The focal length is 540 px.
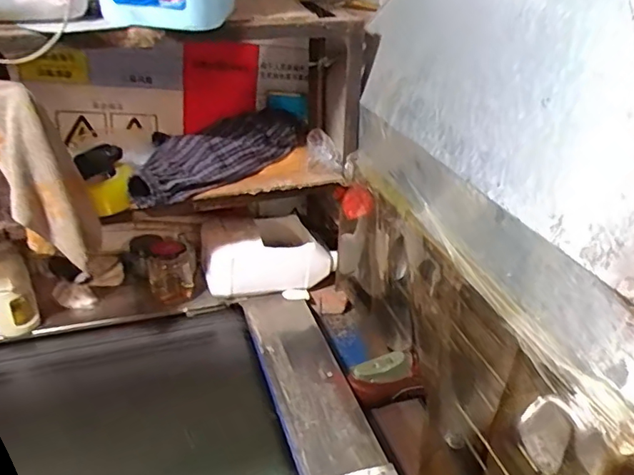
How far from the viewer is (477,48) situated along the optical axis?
718mm

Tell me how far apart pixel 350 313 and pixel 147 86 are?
0.638m

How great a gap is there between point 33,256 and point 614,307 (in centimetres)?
110.4

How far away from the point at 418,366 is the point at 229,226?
52.9 cm

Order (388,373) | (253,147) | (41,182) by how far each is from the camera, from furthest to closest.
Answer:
1. (253,147)
2. (388,373)
3. (41,182)

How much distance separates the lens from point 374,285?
112.4 cm

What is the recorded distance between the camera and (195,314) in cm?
112.0

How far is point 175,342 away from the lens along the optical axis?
106.2 cm

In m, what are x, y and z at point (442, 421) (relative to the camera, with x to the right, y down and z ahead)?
(0.204, 0.300, 0.861)

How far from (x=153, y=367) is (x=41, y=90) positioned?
534 millimetres

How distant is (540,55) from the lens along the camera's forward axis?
622mm

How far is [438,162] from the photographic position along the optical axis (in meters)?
0.769

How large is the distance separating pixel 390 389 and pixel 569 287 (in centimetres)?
48.8

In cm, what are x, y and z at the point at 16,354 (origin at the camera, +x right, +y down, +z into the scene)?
(-54.7, 21.3, 102.0)

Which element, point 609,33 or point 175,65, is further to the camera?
point 175,65

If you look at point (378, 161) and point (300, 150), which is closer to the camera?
point (378, 161)

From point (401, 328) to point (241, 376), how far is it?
33.8cm

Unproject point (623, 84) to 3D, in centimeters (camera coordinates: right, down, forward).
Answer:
(30.0, -15.0, 50.6)

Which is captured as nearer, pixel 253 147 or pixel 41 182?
pixel 41 182

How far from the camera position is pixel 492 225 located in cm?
65.2

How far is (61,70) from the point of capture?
0.978 meters

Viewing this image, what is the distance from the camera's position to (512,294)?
0.648 meters

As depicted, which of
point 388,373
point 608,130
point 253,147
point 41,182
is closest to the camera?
point 608,130
